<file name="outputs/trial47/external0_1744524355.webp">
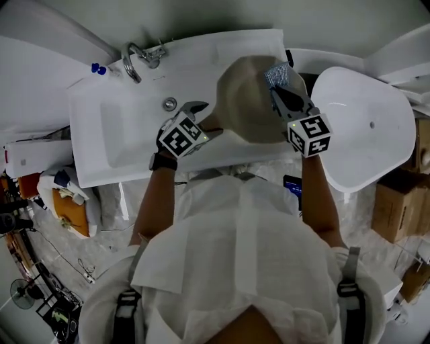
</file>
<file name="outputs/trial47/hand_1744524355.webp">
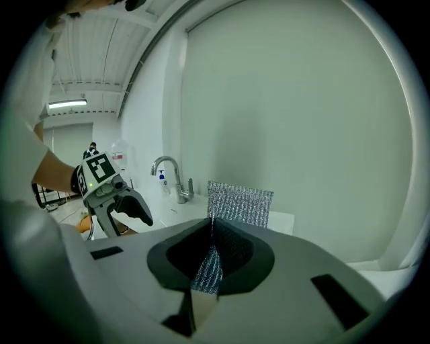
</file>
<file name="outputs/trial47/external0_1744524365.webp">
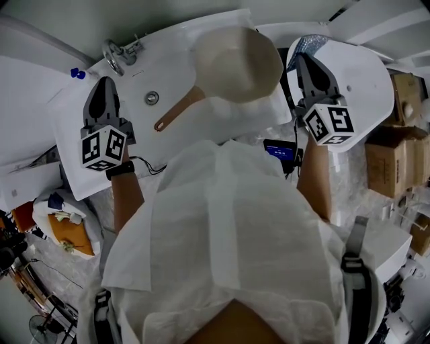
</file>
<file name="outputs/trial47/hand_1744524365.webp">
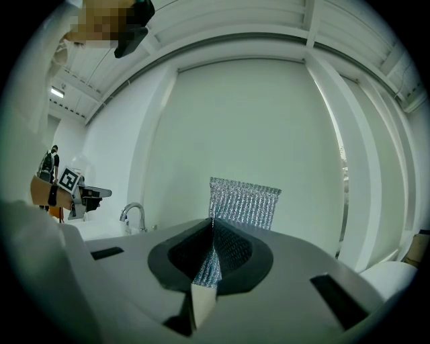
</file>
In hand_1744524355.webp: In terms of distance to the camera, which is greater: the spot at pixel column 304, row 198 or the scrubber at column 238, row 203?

the spot at pixel column 304, row 198

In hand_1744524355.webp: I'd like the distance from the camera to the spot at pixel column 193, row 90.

~24.6 inches

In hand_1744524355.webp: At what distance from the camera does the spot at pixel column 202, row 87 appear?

~22.6 inches

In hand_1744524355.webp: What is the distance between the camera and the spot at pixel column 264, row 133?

~16.7 inches

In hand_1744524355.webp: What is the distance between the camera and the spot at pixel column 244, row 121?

~18.4 inches

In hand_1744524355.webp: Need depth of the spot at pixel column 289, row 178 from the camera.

~15.2 inches

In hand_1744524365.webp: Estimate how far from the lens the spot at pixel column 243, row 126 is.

~24.7 inches

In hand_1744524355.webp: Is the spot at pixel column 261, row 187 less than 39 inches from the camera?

yes

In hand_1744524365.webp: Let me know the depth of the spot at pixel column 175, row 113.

~31.1 inches

